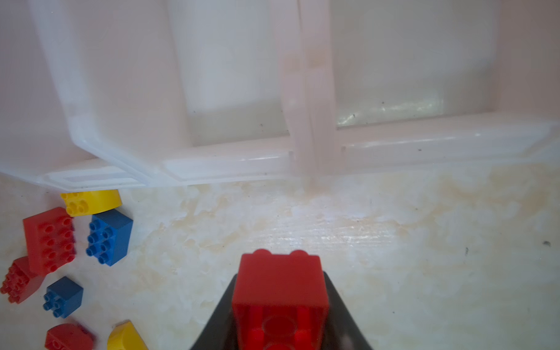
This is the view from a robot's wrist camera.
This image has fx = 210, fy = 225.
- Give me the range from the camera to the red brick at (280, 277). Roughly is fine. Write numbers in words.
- Seven centimetres.
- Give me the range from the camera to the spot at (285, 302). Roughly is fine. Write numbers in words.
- Seven centimetres.
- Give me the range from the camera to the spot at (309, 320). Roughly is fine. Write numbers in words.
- Seven centimetres.
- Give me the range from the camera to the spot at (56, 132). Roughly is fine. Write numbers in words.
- Eighteen centimetres.
